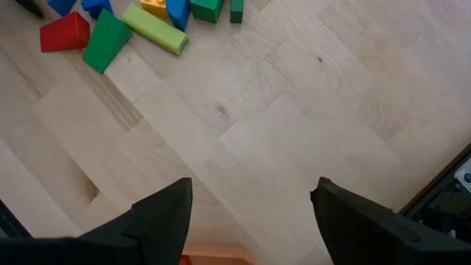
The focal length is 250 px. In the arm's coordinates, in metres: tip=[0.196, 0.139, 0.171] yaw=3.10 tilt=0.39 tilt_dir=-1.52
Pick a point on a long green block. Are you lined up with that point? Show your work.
Long green block: pixel (145, 23)
Where the gripper would land: (246, 163)
Offset right in the image ≈ -0.116 m
Offset up in the image ≈ 0.158 m
Image right, in the arm's axes = (cos(yaw), sin(yaw)) = (cos(3.10), sin(3.10)) = (-0.999, 0.042)
Image up, in the arm's axes = (-sin(yaw), cos(yaw)) = (-0.042, -0.999)
Move = offset right × image right + offset up × image up = -0.116 × (-0.999, 0.042) + 0.158 × (-0.042, -0.999) = (0.109, -0.163) m
Target = tip + move = (0.196, 0.139) + (0.109, -0.163) = (0.305, -0.024) m
Distance to move = √(0.109² + (-0.163)²) = 0.196 m
Lined up (within 0.02 m)? 0.196 ≥ 0.02, so no
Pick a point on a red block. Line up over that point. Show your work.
Red block: pixel (65, 34)
Where the gripper would land: (246, 163)
Offset right in the image ≈ -0.204 m
Offset up in the image ≈ 0.145 m
Image right, in the arm's axes = (cos(yaw), sin(yaw)) = (cos(3.10), sin(3.10)) = (-0.999, 0.042)
Image up, in the arm's axes = (-sin(yaw), cos(yaw)) = (-0.042, -0.999)
Move = offset right × image right + offset up × image up = -0.204 × (-0.999, 0.042) + 0.145 × (-0.042, -0.999) = (0.198, -0.153) m
Target = tip + move = (0.196, 0.139) + (0.198, -0.153) = (0.394, -0.014) m
Distance to move = √(0.198² + (-0.153)²) = 0.250 m
Lined up before the move (within 0.02 m)? 0.250 ≥ 0.02, so no
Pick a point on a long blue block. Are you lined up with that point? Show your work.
Long blue block: pixel (181, 16)
Where the gripper would land: (246, 163)
Offset right in the image ≈ -0.072 m
Offset up in the image ≈ 0.163 m
Image right, in the arm's axes = (cos(yaw), sin(yaw)) = (cos(3.10), sin(3.10)) = (-0.999, 0.042)
Image up, in the arm's axes = (-sin(yaw), cos(yaw)) = (-0.042, -0.999)
Move = offset right × image right + offset up × image up = -0.072 × (-0.999, 0.042) + 0.163 × (-0.042, -0.999) = (0.065, -0.166) m
Target = tip + move = (0.196, 0.139) + (0.065, -0.166) = (0.261, -0.027) m
Distance to move = √(0.065² + (-0.166)²) = 0.178 m
Lined up (within 0.02 m)? 0.178 ≥ 0.02, so no
